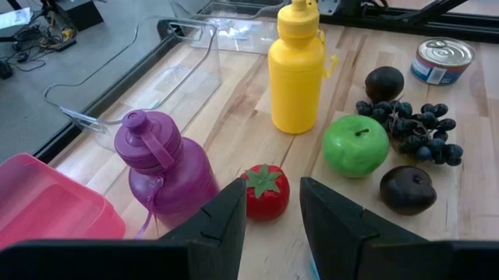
Measure how far the green apple is from the gripper's fingertips. Give it in mm.

221 mm

Is the arm lined up on the purple bottle, give or take 50 mm? True or false?

False

